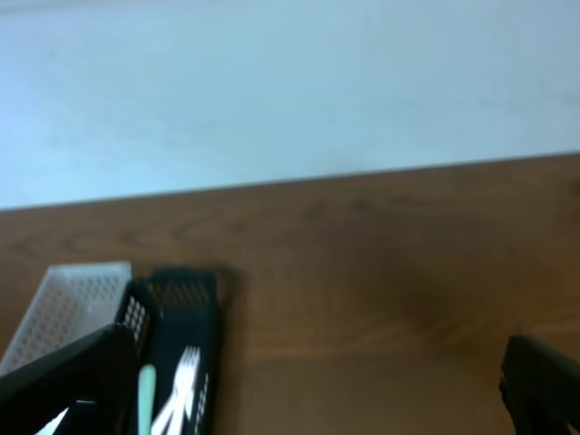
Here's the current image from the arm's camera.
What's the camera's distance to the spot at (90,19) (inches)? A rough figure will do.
About 21 in
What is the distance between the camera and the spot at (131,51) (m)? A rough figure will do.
About 0.56 m
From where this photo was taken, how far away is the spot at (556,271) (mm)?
About 563 mm
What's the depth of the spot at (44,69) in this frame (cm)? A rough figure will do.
About 59 cm
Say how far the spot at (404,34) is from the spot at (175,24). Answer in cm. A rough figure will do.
About 31 cm
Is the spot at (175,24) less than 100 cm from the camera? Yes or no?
Yes
